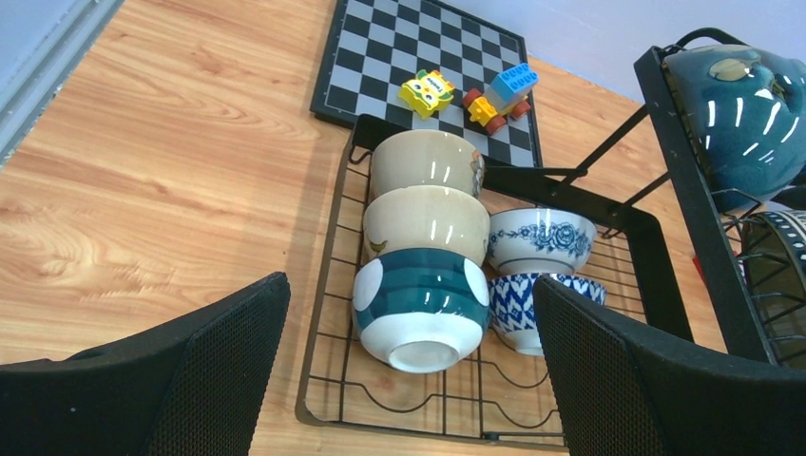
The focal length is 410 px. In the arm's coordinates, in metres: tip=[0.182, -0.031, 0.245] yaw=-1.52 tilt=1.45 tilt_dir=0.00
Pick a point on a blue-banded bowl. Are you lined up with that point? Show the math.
Blue-banded bowl: pixel (421, 296)
Going straight down, the gripper lands at: (302, 396)
Error right in the picture ≈ 0.057 m
Error up in the picture ≈ 0.053 m
Picture right, in the arm's axes = (cos(yaw), sin(yaw)) = (cos(-1.52), sin(-1.52)) = (0.051, -0.999)
Picture up, in the arm's axes = (-sin(yaw), cos(yaw)) = (0.999, 0.051)
Move = error right × picture right + error up × picture up = 0.057 × (0.051, -0.999) + 0.053 × (0.999, 0.051) = (0.056, -0.054) m
Goal = tip + move = (0.182, -0.031) + (0.056, -0.054) = (0.238, -0.085) m
Distance to move = √(0.056² + (-0.054)²) = 0.078 m
Lined up (within 0.02 m)? 0.078 ≥ 0.02, so no
